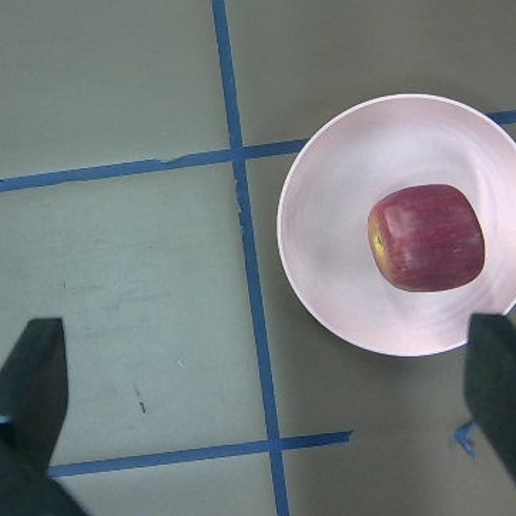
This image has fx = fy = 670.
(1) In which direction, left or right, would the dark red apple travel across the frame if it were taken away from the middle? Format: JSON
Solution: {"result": "right"}
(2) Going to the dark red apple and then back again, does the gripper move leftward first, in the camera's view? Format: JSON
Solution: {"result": "no"}
